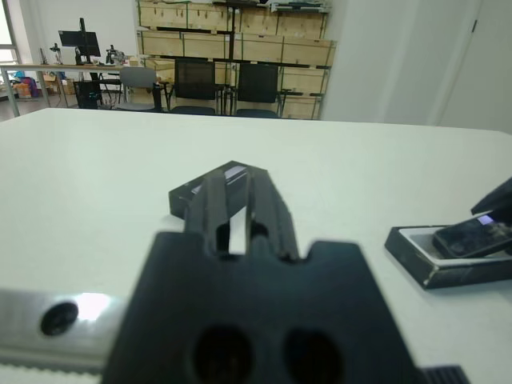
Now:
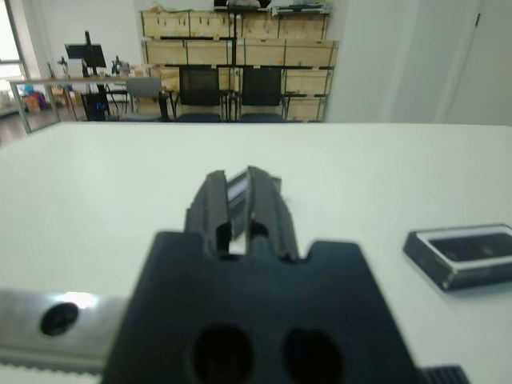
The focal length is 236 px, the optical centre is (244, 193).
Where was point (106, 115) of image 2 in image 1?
[99, 105]
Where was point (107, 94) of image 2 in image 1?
[100, 83]
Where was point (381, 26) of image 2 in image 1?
[379, 27]
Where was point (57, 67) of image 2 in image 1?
[49, 54]
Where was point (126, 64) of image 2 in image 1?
[120, 54]
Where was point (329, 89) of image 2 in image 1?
[325, 88]
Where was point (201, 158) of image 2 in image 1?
[189, 150]
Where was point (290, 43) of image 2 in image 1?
[287, 40]
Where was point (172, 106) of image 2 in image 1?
[166, 97]
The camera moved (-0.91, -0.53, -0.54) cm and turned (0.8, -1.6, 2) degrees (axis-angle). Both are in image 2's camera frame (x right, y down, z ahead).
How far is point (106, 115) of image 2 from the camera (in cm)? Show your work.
In image 1: (99, 105)
Lens distortion: small
Without the rotation = (99, 105) rotated by (-0.8, 1.6, -2) degrees = (106, 115)
Disparity in x = 106 − 106 = 0 px, too small to triangulate
Depth by eye ≈ 325.2 cm
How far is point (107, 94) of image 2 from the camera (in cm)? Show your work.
In image 1: (100, 83)
Lens distortion: small
Without the rotation = (100, 83) rotated by (-0.8, 1.6, -2) degrees = (106, 94)
Disparity in x = 106 − 107 = -1 px, too small to triangulate
Depth by eye ≈ 322.7 cm
